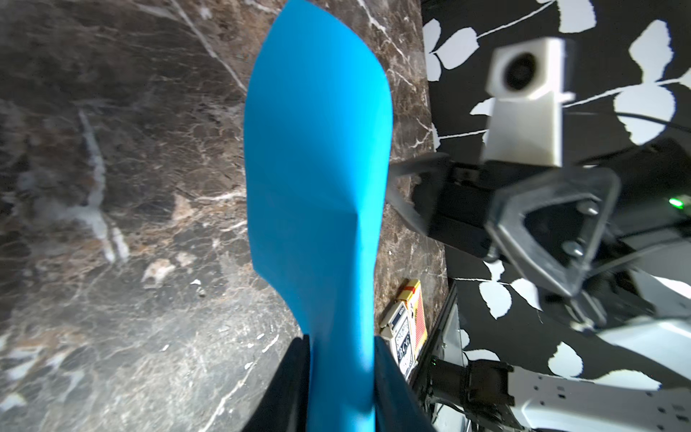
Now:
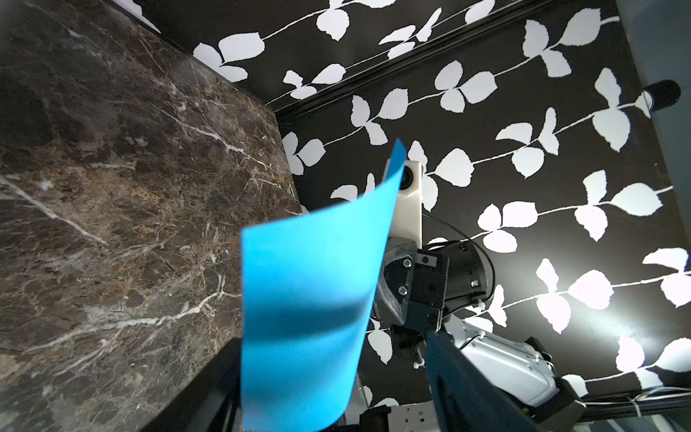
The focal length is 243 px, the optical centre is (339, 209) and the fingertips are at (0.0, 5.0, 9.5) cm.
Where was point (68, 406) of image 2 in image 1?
[232, 264]
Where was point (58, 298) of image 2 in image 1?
[221, 152]
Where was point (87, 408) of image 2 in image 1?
[247, 271]
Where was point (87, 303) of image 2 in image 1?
[244, 166]
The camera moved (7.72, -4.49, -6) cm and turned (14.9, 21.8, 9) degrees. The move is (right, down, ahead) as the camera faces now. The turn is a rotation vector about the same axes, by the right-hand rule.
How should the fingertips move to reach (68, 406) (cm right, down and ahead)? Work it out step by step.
In image 1: (232, 264)
Lens distortion: small, but non-square pixels can throw off triangulation
Depth by eye ≈ 17.7 cm
Right of the camera ≈ -19.8 cm
Down from the camera ≈ 13.5 cm
Offset = (right, down, depth) - fingertips = (-19.8, 13.5, 17.7) - (0.0, 5.0, 9.5) = (-19.8, 8.5, 8.2) cm
Would the fingertips close on that exact spot? no
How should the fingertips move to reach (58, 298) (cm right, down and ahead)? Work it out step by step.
In image 1: (221, 152)
Lens distortion: small, but non-square pixels can throw off triangulation
Depth by eye ≈ 18.8 cm
Right of the camera ≈ -21.8 cm
Down from the camera ≈ 6.5 cm
Offset = (right, down, depth) - fingertips = (-21.8, 6.5, 18.8) - (0.0, 5.0, 9.5) = (-21.8, 1.5, 9.3) cm
Would the fingertips close on that exact spot? no
